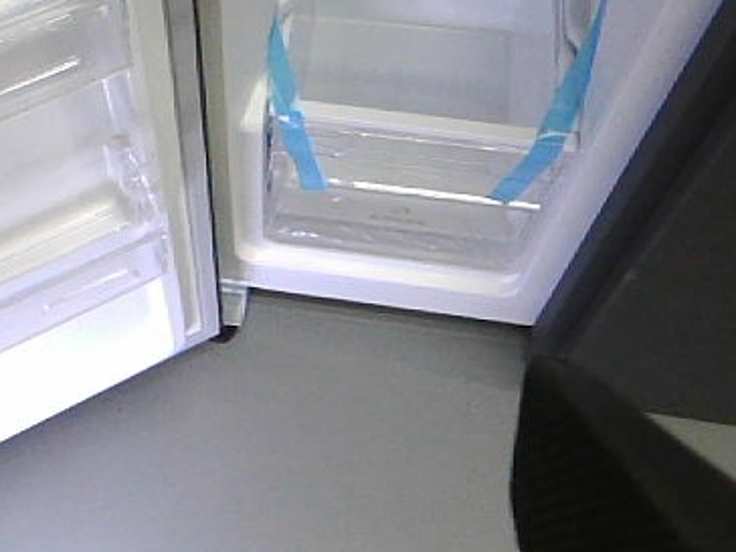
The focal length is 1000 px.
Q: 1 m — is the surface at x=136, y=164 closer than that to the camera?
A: yes
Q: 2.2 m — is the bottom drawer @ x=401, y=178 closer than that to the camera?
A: yes
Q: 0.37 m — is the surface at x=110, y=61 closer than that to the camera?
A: no
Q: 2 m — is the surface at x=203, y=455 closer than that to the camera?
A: yes
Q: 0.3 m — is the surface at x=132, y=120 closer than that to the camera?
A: no
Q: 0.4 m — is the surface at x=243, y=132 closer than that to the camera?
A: no
